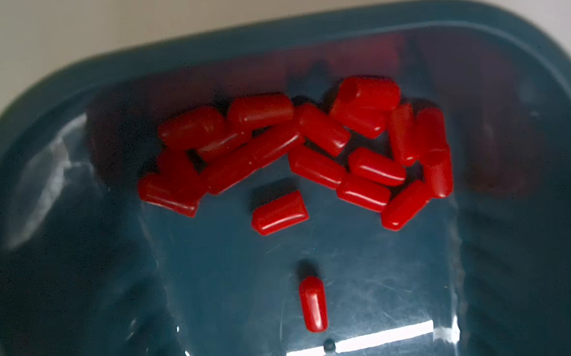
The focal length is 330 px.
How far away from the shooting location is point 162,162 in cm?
13.4

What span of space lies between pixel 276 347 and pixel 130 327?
65mm

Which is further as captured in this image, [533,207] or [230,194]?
[230,194]

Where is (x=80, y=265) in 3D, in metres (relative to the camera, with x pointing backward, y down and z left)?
(-0.114, 0.027, 0.066)

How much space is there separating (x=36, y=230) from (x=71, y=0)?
84mm

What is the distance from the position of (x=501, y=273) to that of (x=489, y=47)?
8.5 cm

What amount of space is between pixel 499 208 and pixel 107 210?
14.8 cm

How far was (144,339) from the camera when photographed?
139mm

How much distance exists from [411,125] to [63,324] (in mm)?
134

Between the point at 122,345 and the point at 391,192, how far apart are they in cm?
12.0

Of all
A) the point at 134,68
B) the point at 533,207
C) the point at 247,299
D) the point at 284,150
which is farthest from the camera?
the point at 247,299

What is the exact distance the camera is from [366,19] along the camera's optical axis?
7.2cm

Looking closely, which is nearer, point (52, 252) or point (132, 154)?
point (52, 252)

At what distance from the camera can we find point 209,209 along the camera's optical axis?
0.477 ft

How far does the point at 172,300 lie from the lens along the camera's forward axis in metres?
0.15

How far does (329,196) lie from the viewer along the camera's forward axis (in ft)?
0.47

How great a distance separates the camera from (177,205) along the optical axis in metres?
0.14

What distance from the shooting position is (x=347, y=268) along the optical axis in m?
0.15

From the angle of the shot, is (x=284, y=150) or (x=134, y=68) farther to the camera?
(x=284, y=150)

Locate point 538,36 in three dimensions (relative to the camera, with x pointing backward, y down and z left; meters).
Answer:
(-0.074, -0.032, -0.062)

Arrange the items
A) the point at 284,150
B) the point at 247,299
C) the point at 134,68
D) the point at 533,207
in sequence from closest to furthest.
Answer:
the point at 134,68
the point at 533,207
the point at 284,150
the point at 247,299

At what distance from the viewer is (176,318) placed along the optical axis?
154 mm

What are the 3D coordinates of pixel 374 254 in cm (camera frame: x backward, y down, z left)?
(-14.9, 3.5, -4.3)
